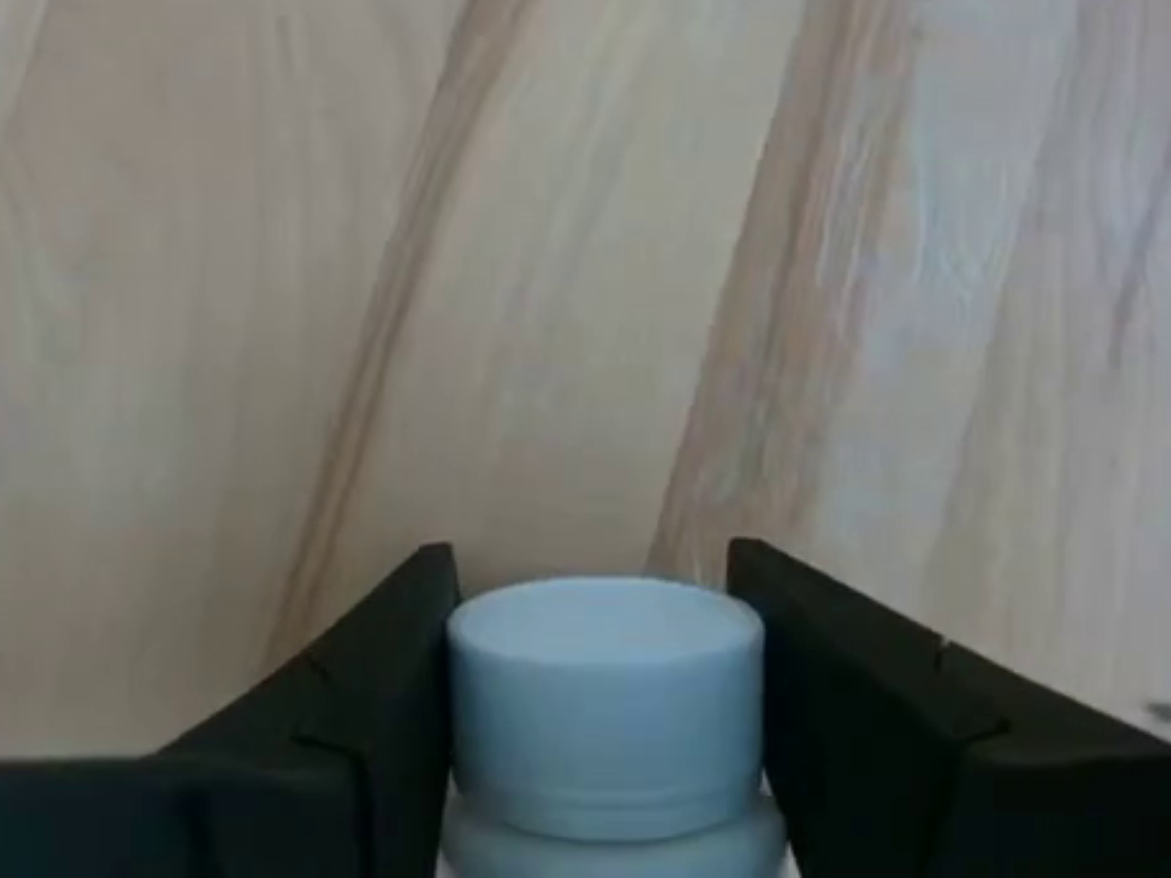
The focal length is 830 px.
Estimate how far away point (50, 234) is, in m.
0.092
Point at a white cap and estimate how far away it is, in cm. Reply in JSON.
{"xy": [607, 663], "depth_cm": 7.5}
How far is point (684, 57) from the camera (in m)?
0.110
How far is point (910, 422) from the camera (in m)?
0.121
